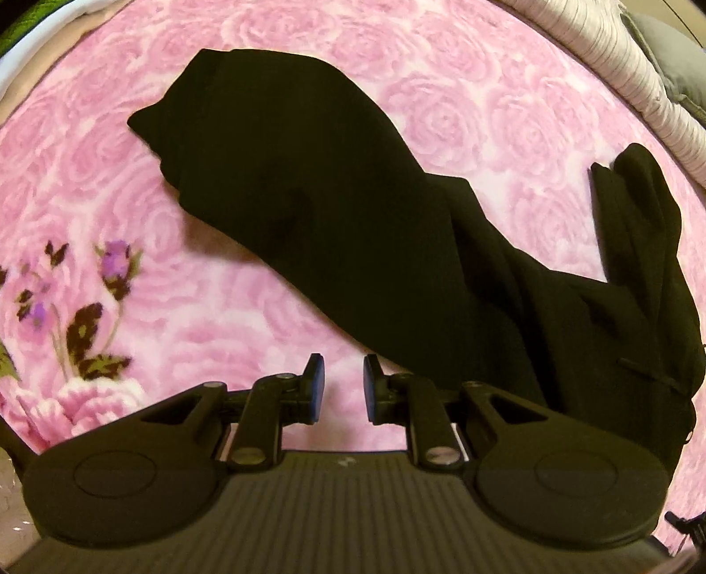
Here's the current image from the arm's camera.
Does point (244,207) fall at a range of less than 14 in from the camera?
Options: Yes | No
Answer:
Yes
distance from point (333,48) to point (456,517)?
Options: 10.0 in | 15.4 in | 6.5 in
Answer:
15.4 in
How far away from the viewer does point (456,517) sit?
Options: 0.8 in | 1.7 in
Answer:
1.7 in
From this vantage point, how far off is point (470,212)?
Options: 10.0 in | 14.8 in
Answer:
10.0 in
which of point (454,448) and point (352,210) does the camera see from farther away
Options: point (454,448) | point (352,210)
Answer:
point (352,210)
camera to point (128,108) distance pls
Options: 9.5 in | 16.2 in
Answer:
9.5 in
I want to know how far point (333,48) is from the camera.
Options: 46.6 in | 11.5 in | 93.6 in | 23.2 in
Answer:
11.5 in
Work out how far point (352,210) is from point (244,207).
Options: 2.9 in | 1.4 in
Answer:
2.9 in
